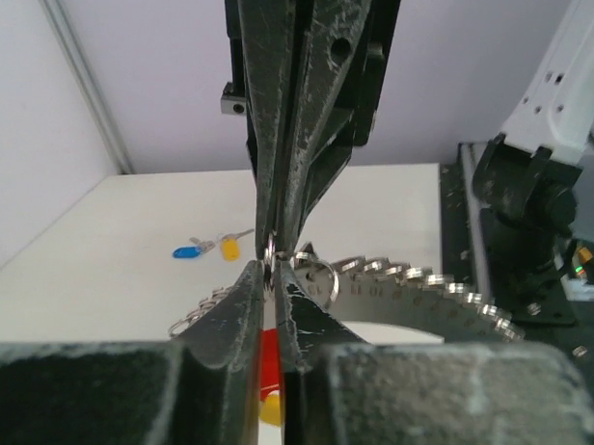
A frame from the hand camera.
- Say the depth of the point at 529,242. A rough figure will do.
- That's 45 cm.
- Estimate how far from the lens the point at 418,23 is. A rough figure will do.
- It's roughly 66 cm from the lens.
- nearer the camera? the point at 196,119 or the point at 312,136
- The point at 312,136, I think.
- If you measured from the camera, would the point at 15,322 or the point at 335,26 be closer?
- The point at 335,26 is nearer the lens.
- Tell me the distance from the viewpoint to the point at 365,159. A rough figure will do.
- About 82 cm.
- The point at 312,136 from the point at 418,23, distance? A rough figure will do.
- About 61 cm, straight-line.
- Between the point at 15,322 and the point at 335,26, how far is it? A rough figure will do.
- Somewhere around 62 cm.
